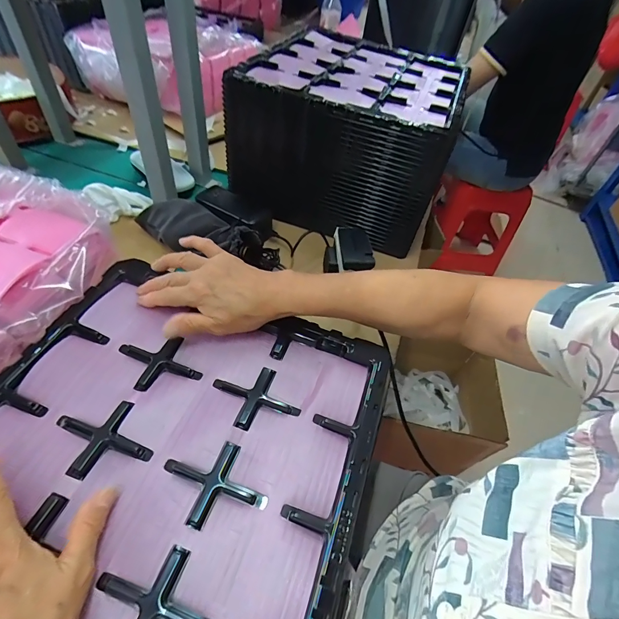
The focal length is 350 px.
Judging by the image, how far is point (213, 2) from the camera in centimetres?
140.9

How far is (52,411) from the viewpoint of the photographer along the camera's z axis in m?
0.310

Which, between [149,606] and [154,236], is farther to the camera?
[154,236]

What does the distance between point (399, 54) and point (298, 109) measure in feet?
1.093

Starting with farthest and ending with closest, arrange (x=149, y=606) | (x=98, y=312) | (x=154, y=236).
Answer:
(x=154, y=236)
(x=98, y=312)
(x=149, y=606)

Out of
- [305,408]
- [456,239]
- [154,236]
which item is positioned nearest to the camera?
[305,408]

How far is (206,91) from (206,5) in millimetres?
915

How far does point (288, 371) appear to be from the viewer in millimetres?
368

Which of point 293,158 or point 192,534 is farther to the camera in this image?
point 293,158

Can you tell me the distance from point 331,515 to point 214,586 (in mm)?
98

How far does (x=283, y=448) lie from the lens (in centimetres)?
31.4

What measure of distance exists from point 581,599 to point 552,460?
88mm

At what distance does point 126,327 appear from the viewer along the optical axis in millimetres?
371

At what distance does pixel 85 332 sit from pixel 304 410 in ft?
0.784

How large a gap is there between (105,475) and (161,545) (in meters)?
0.075

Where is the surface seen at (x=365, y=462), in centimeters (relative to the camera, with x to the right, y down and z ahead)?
(4.9, 13.5, 30.6)

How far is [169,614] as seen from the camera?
0.759 feet

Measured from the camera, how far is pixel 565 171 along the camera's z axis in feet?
6.634

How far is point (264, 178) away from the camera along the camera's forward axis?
593 millimetres

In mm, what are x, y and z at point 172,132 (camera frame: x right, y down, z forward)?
(-303, -391, 769)

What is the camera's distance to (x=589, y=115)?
6.789 ft

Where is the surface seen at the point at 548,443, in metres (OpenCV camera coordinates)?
(0.170, 0.095, 0.247)
